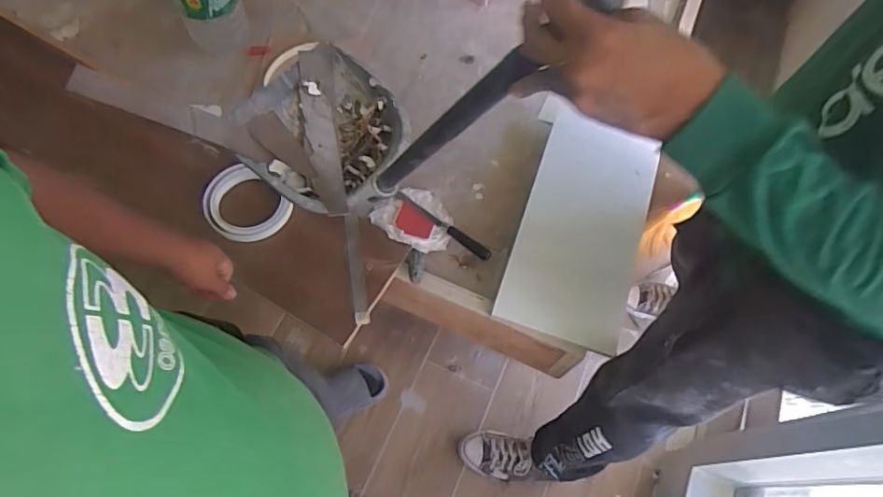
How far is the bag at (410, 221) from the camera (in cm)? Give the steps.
Edge pixels: (370, 220), (452, 220)
Actual size ≈ 18.1 cm
Size in pixels = 452 - 370 = 82 px
Focal length ≈ 530 px
Distance = focal length * actual size / size in pixels = 530 * 18.1 / 82 = 117.0 cm
